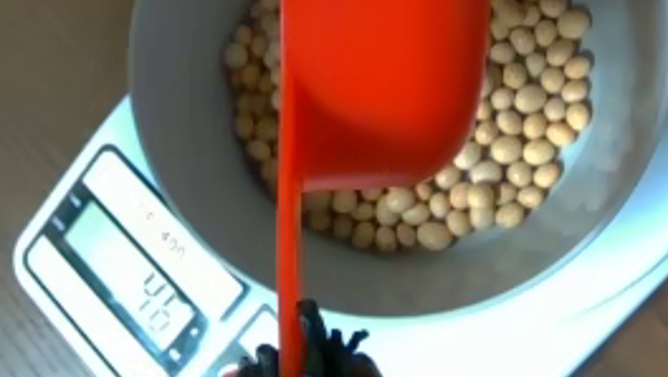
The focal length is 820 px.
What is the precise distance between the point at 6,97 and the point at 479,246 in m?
0.188

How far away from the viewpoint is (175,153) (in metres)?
0.196

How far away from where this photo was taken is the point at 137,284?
0.262 metres

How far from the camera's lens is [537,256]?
0.583ft

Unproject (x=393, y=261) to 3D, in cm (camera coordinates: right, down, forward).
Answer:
(1.5, 1.8, 20.8)

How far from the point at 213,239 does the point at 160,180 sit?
1.8 centimetres

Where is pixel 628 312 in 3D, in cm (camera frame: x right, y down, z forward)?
(7.7, 3.2, 22.2)

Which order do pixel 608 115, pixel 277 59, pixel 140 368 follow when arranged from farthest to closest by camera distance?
pixel 140 368
pixel 277 59
pixel 608 115

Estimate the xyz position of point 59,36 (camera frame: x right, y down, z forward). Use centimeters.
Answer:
(-10.1, -5.6, 29.3)

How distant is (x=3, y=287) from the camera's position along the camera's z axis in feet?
0.966

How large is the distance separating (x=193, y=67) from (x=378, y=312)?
0.266 feet

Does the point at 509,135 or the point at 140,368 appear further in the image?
the point at 140,368

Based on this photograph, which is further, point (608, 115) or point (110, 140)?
point (110, 140)

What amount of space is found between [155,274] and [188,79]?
7.8cm

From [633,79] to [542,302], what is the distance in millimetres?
64

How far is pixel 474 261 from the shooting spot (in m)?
0.197

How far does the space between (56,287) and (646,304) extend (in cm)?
18.3

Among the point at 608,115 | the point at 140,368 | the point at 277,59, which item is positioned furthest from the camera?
the point at 140,368

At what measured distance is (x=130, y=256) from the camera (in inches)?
10.33

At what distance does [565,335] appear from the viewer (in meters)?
0.225

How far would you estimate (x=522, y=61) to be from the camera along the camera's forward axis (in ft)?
0.683

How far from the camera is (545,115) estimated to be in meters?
0.206
